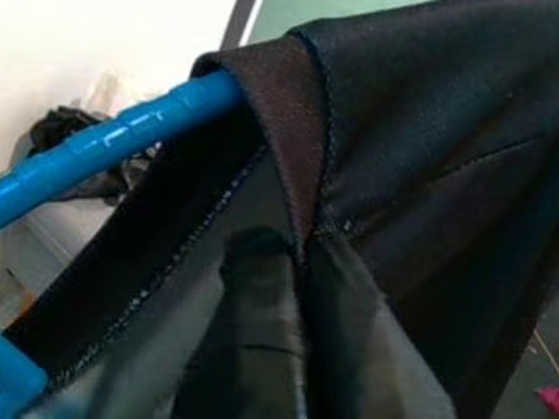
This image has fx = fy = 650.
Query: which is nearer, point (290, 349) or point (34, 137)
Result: point (290, 349)
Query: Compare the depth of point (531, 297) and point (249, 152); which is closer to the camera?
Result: point (249, 152)
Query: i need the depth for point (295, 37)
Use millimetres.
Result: 102
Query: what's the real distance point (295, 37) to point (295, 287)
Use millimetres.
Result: 42
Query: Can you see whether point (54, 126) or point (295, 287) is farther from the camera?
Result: point (54, 126)
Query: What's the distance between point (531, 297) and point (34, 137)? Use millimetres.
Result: 1070
